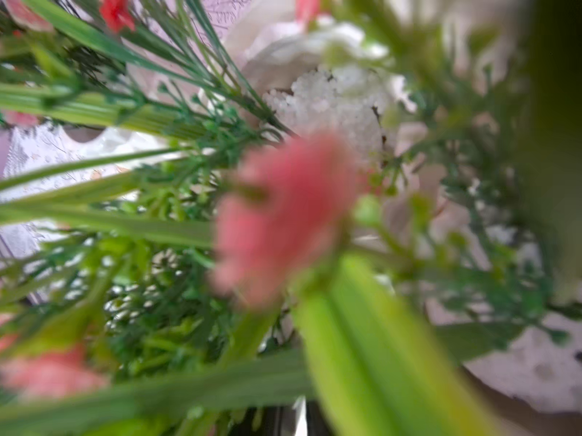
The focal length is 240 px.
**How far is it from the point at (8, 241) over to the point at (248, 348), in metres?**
Roughly 0.515 metres

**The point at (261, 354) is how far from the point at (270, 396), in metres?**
Roughly 0.023 metres

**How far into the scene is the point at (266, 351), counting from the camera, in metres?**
Roughly 0.096 metres

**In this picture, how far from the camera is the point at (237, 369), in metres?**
Roughly 0.061 metres

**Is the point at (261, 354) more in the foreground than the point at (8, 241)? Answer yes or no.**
Yes

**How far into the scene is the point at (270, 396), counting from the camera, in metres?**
Roughly 0.060 metres

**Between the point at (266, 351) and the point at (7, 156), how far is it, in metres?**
Roughly 0.570 metres

